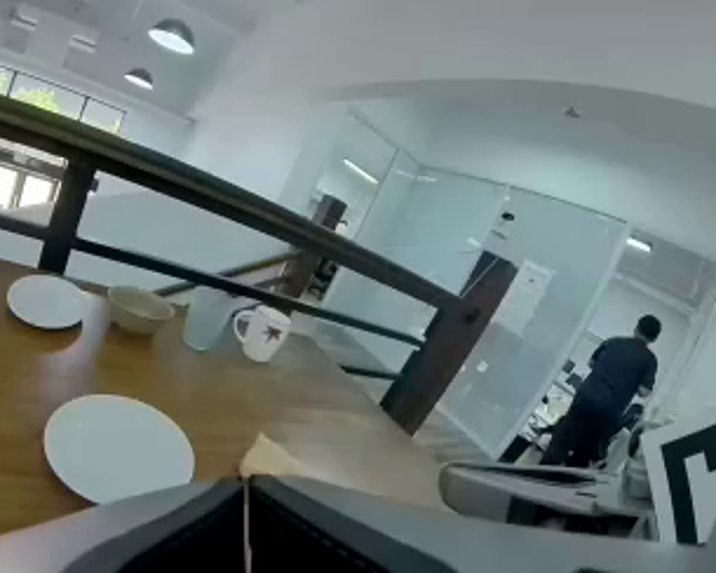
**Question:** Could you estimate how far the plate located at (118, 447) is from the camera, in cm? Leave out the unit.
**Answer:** 27.3

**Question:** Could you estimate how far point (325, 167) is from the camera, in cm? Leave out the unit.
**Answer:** 373.5

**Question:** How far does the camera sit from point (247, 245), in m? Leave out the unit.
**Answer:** 2.429

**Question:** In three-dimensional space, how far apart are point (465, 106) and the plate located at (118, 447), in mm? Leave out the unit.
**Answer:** 4167

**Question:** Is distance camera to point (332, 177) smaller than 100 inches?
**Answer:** no

